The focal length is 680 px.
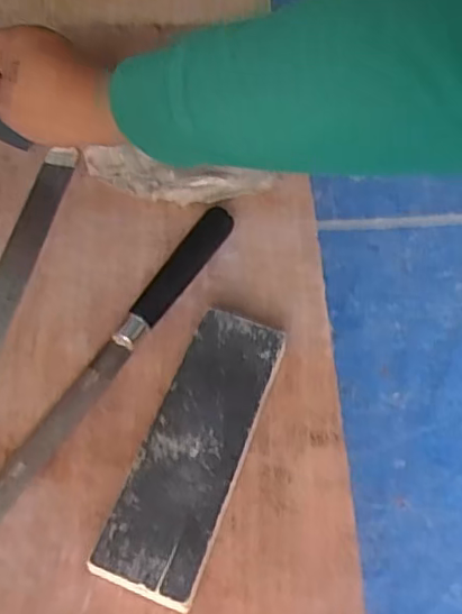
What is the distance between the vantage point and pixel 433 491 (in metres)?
1.058

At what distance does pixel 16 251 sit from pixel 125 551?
24.7 cm

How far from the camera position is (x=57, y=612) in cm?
37.1

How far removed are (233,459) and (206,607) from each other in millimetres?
79

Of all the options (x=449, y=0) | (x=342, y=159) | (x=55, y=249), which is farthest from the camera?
(x=55, y=249)

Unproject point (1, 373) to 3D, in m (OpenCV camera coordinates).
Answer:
(-0.152, 0.044, 0.449)

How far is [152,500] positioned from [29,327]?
0.524ft

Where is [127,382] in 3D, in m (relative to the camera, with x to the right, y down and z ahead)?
(-0.068, 0.049, 0.447)

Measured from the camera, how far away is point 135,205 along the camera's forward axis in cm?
53.0

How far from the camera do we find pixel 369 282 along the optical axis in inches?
50.58

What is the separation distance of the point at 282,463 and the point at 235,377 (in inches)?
2.31

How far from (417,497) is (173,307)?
722mm

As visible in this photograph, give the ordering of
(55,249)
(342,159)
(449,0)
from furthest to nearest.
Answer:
1. (55,249)
2. (342,159)
3. (449,0)

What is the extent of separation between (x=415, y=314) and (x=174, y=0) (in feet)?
2.439

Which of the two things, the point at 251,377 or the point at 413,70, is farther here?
the point at 251,377

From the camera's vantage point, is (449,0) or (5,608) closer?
(449,0)

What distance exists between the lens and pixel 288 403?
44.6cm

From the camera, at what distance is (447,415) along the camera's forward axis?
112.1 centimetres

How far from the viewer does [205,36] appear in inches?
14.97

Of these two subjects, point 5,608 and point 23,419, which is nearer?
point 5,608

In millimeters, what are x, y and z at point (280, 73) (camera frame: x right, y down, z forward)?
(25, -120, 343)

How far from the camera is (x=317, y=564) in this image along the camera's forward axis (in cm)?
38.9

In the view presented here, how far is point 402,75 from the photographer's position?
11.87 inches
